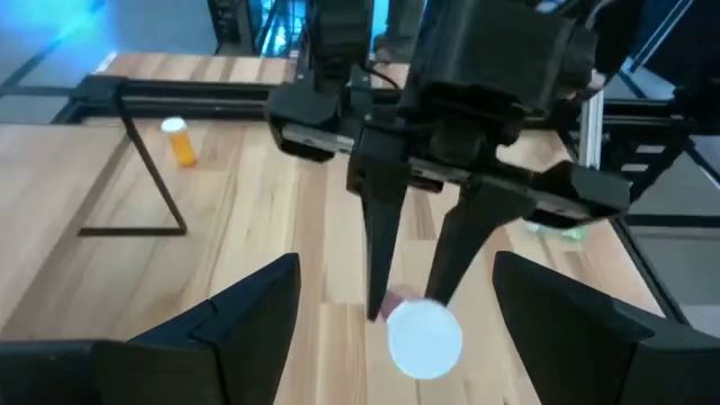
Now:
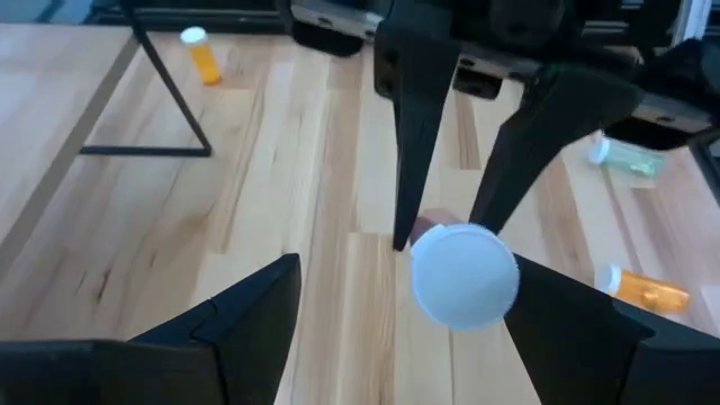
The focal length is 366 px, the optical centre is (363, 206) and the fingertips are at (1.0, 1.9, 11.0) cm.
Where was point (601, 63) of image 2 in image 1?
[510, 175]
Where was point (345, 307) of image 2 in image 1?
[319, 376]
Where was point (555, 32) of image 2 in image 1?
[475, 157]
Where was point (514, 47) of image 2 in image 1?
[449, 164]
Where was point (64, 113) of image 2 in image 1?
[60, 205]
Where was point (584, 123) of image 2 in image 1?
[504, 216]
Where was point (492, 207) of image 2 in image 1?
[443, 279]
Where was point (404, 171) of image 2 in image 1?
[372, 258]
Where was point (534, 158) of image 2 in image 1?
[470, 244]
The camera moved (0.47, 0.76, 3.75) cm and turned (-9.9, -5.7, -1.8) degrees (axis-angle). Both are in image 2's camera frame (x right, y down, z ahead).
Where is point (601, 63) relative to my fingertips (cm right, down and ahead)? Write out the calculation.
Same point in image 1: (510, 175)
Lens distortion: small
Without the rotation = (510, 175) rotated by (9.9, 5.7, 1.8) degrees = (562, 112)
Disparity in y = 112 − 63 = 49 px
Pixels from centre = 112 − 206 = -94 px
Depth = (focal length × move down − pixels from centre × move ahead) / disparity = (366 × 0.76 − (-94) × 3.75) / 49 = (278.16 − (-352.5)) / 49 = 630.66 / 49 = 12.9 cm
Right of the camera = (x − centre x) × depth / focal length = (601 − 363) × 12.9 / 366 = 8.4 cm
Down from the camera = (y − centre y) × depth / focal length = (63 − 206) × 12.9 / 366 = -5.0 cm
Offset = (right, down, depth) − fingertips = (8.4, -5.0, 12.9) − (1.0, 1.9, 11.0) = (7.4, -6.9, 1.9) cm
Would closing now pinch that exact spot? no
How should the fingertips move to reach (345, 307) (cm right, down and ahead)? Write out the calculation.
Same point in image 1: (319, 376)
Lens distortion: small
Without the rotation = (319, 376) rotated by (9.9, 5.7, 1.8) degrees = (353, 302)
Disparity in x = 353 − 345 = 8 px, too small to triangulate
Depth ≈ 30.8 cm
Right of the camera = (x − centre x) × depth / focal length = (345 − 363) × 30.8 / 366 = -1.5 cm
Down from the camera = (y − centre y) × depth / focal length = (307 − 206) × 30.8 / 366 = 8.5 cm
Offset = (right, down, depth) − fingertips = (-1.5, 8.5, 30.8) − (1.0, 1.9, 11.0) = (-2.5, 6.6, 19.8) cm
Would closing now pinch that exact spot? no
